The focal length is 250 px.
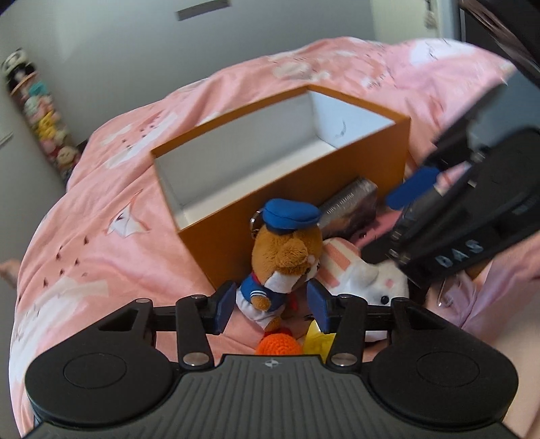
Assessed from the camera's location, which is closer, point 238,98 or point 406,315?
point 406,315

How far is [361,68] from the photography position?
744mm

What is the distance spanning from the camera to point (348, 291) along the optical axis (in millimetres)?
198

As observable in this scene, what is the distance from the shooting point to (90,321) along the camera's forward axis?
169mm

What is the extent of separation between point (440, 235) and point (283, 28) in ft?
7.42

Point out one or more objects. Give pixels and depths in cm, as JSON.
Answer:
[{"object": "orange crochet ball", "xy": [277, 344], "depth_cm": 19.1}, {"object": "dark foil pack", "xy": [351, 209], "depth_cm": 24.3}, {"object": "blue sailor cap", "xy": [291, 215], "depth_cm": 18.3}, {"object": "pink bed cover", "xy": [101, 216], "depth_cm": 38.2}, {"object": "open orange box", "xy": [300, 189], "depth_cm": 22.6}]

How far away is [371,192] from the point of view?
24.6 centimetres

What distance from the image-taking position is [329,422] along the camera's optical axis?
1.53 inches

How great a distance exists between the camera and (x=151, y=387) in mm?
45

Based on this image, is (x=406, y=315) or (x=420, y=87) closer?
(x=406, y=315)

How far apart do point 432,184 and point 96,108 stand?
2176mm

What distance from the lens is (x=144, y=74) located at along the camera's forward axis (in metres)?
1.49

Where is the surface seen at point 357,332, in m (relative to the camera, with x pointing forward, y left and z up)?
(0.072, -0.028, -0.034)

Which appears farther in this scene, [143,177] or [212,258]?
[143,177]

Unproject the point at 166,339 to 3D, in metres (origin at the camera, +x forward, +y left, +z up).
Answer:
(0.203, 0.097, -0.106)

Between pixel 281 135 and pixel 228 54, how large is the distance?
175.6 centimetres

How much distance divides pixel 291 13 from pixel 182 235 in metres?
2.27

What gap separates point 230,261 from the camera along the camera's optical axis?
0.23 meters
